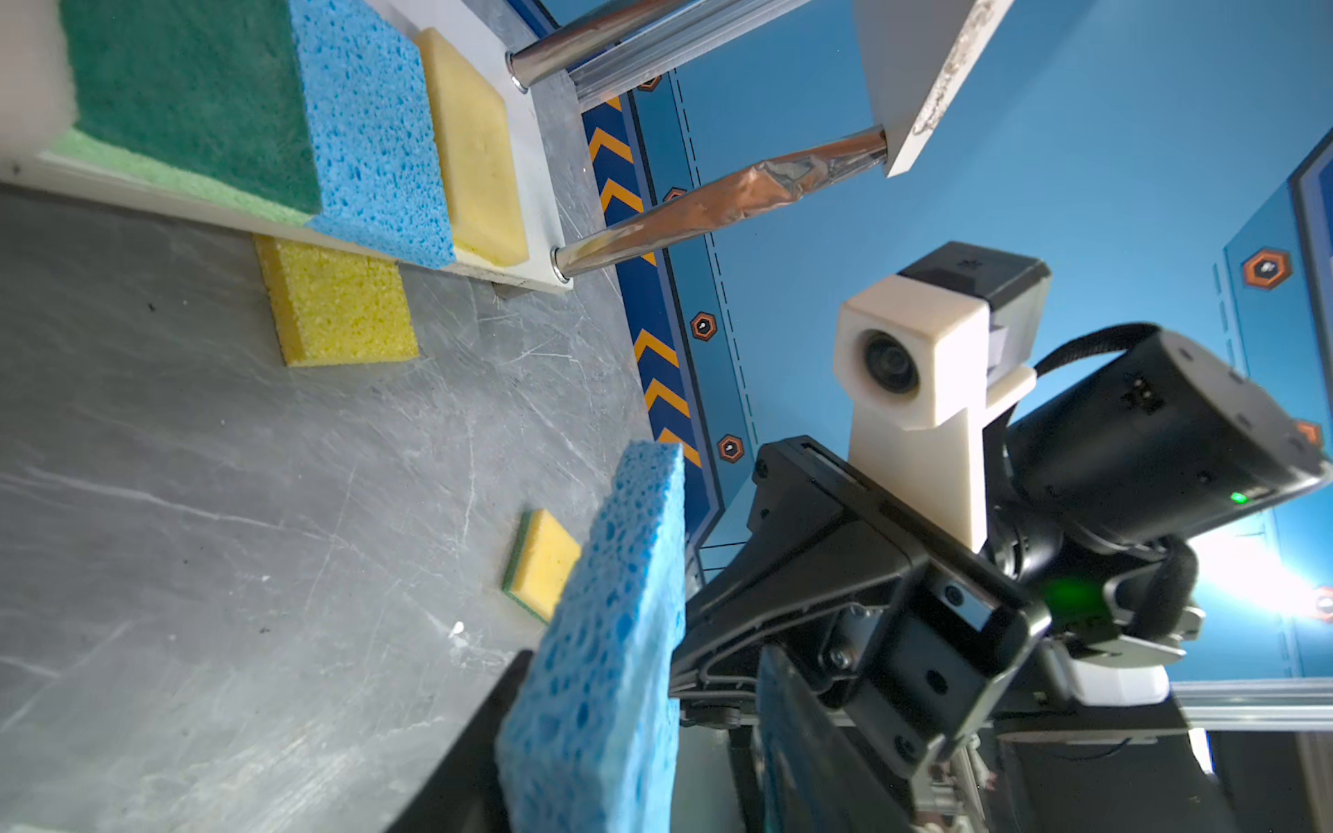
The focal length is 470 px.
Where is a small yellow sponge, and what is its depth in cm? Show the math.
Position in the image: (335, 293)
Endpoints: (273, 311), (401, 280)
Apparent span = √((401 - 273)² + (311 - 280)²) = 132 px
Physical span ≈ 7.5 cm
Depth = focal length · physical span / apparent span = 470 · 7.5 / 132 = 26.7 cm
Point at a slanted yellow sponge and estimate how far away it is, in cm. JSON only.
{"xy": [469, 114], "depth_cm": 29.4}
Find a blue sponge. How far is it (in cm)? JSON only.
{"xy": [363, 76], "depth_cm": 22.7}
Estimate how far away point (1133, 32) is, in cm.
57.2
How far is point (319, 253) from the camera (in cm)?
25.8
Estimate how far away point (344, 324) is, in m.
0.263
